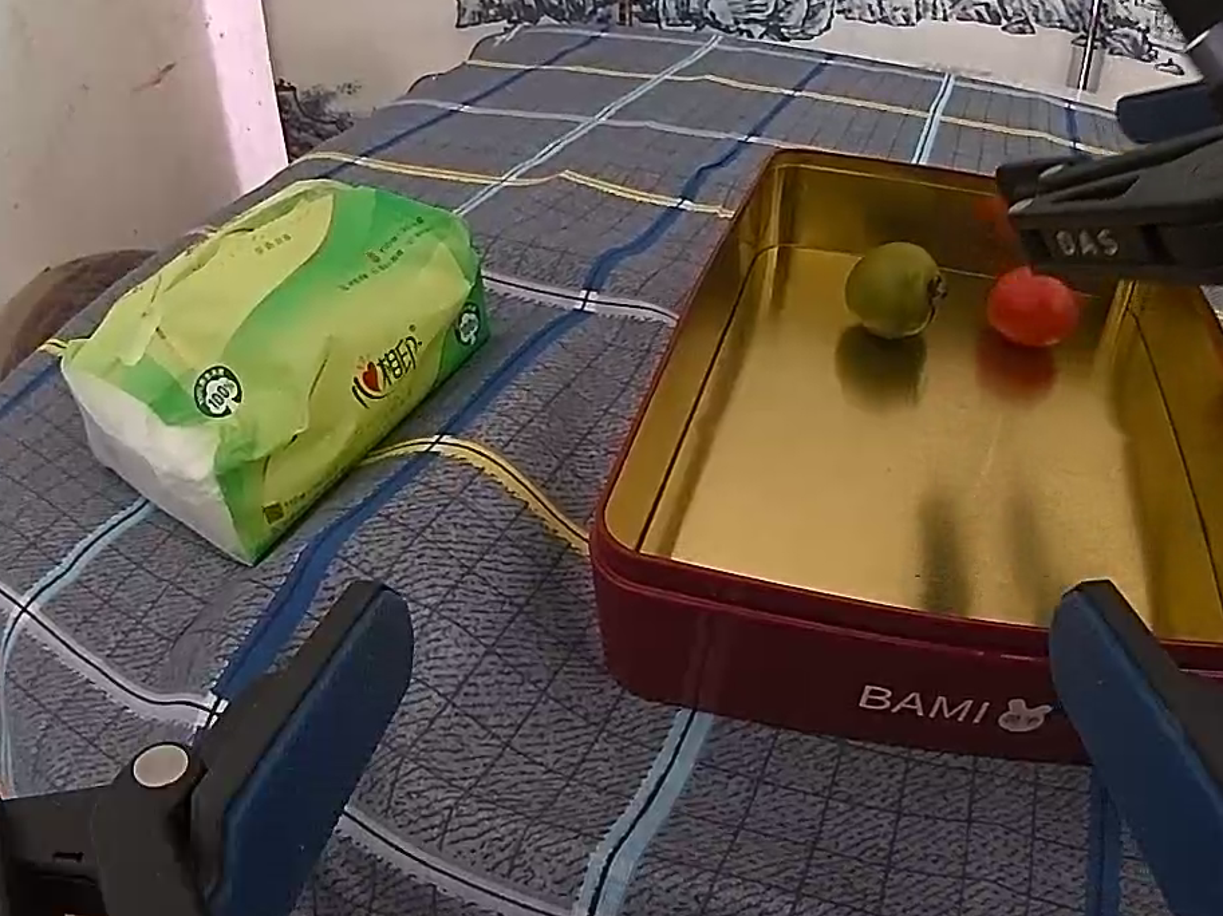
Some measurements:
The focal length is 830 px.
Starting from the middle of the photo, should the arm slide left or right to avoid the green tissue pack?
right
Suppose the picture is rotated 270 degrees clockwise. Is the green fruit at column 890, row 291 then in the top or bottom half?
top
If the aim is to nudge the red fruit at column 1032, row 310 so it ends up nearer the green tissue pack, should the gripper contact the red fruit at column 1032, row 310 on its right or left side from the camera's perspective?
right
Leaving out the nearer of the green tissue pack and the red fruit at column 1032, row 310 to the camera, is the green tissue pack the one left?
no
